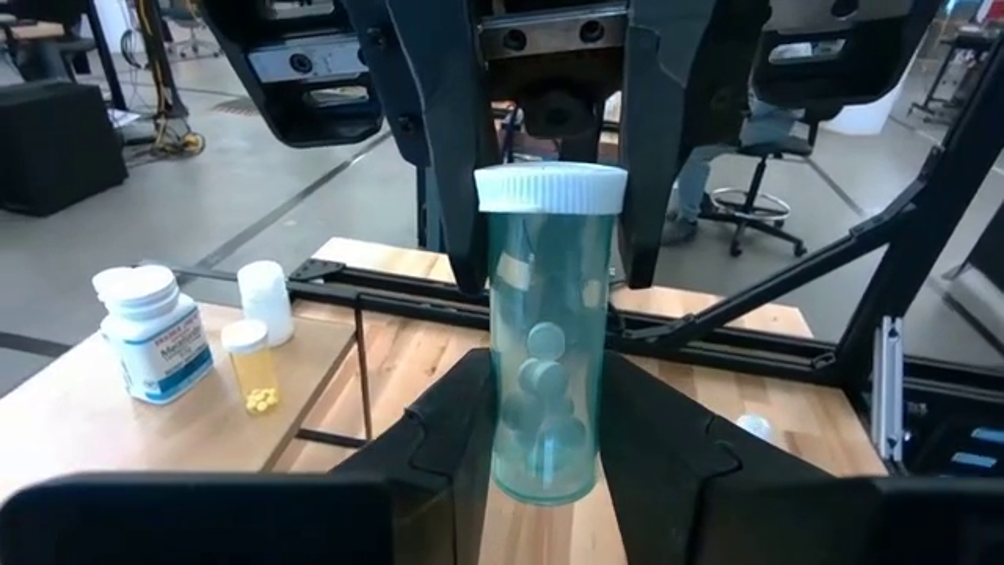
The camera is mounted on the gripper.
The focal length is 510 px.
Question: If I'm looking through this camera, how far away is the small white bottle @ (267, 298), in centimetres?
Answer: 38.1 centimetres.

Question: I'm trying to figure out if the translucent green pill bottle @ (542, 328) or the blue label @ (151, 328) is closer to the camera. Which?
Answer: The translucent green pill bottle.

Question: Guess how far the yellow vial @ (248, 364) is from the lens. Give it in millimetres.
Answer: 326 millimetres.

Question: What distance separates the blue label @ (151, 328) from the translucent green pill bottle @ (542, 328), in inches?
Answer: 12.8 inches.

